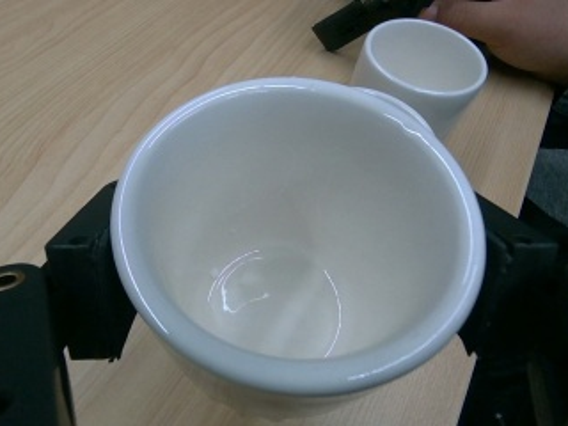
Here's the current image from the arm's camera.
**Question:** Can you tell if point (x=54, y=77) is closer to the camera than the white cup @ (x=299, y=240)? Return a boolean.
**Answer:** False

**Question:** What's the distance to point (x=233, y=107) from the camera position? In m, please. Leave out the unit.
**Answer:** 0.093

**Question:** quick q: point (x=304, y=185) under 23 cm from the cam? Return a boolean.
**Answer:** True

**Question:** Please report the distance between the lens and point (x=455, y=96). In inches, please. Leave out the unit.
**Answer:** 7.3

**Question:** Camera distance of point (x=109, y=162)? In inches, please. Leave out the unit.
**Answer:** 8.7

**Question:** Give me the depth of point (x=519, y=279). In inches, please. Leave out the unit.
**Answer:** 3.1

